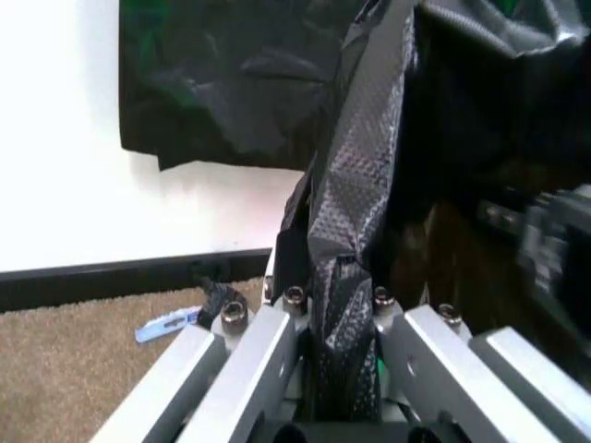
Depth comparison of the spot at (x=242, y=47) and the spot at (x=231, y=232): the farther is the spot at (x=231, y=232).
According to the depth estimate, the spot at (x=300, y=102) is 34.7 cm from the camera.
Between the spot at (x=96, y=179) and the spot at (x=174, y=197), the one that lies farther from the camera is the spot at (x=174, y=197).
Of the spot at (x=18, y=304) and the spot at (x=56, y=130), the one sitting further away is the spot at (x=18, y=304).
